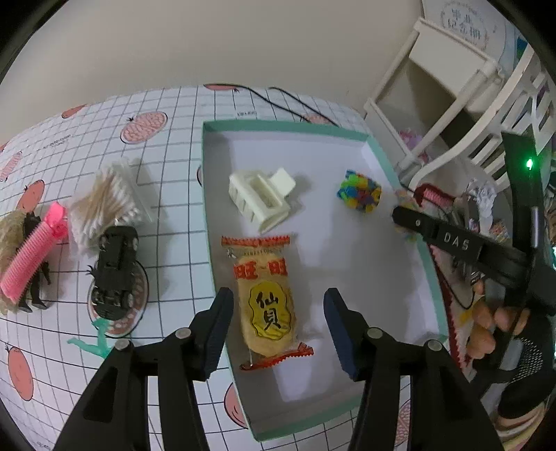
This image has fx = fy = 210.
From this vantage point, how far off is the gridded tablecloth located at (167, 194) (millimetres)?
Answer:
184 mm
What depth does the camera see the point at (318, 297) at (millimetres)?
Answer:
181 mm
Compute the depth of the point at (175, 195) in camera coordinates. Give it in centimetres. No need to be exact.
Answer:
19 cm
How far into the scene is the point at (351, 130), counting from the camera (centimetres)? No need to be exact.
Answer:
25 cm
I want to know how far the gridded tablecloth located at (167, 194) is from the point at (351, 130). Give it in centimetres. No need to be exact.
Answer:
24 cm
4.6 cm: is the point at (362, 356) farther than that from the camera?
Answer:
yes
